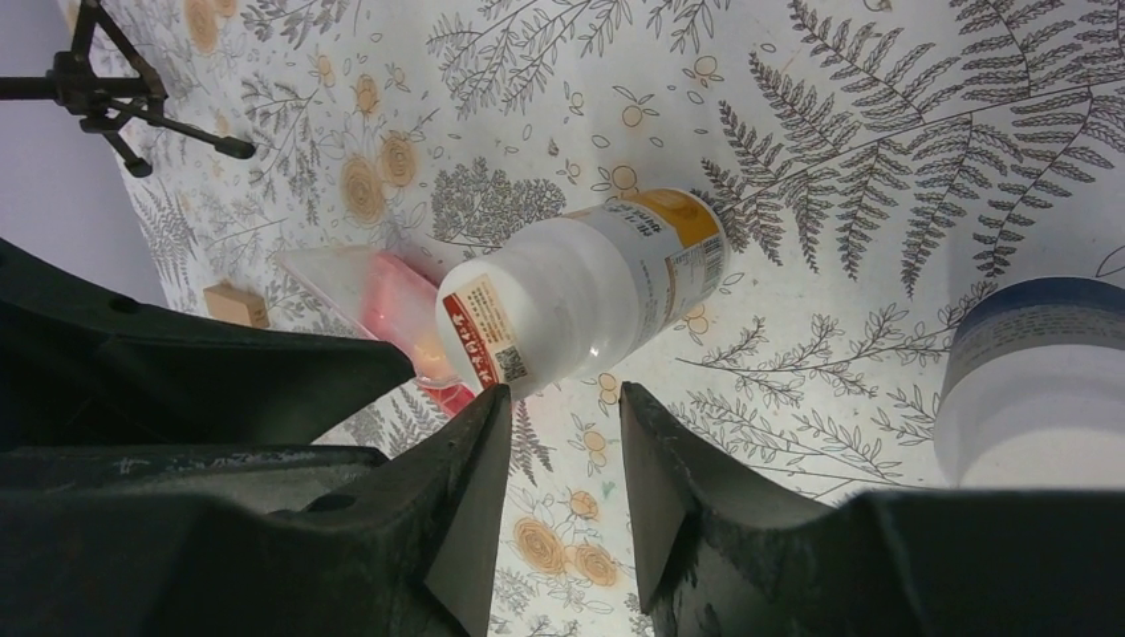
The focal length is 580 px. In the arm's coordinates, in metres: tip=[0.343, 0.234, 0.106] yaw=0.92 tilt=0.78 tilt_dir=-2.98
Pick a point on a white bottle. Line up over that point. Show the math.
White bottle: at (560, 301)
Going straight down, the gripper lands at: (600, 371)
Error right in the image ≈ -0.002 m
Error up in the image ≈ 0.025 m
Image right, in the arm's axes = (cos(yaw), sin(yaw)) = (cos(0.92), sin(0.92)) = (0.606, 0.796)
Image up, in the arm's axes = (-sin(yaw), cos(yaw)) = (-0.796, 0.606)
Move = error right * image right + error up * image up = -0.002 * (0.606, 0.796) + 0.025 * (-0.796, 0.606) = (-0.021, 0.014) m
Goal = tip + move = (0.343, 0.234) + (-0.021, 0.014) = (0.322, 0.248) m
Distance to move = sqrt((-0.021)^2 + 0.014^2) = 0.025 m
Lined up before the move (within 0.02 m)? 0.025 >= 0.02, so no
